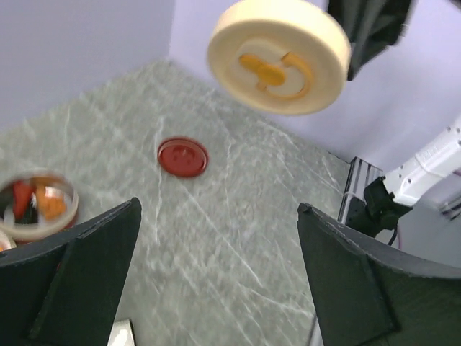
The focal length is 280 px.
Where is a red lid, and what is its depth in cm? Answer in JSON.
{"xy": [181, 155], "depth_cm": 65.8}
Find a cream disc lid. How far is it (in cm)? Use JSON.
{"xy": [279, 53], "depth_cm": 20.5}
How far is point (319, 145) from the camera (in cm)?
91.6
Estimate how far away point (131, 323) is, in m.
0.39
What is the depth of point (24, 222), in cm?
42.6
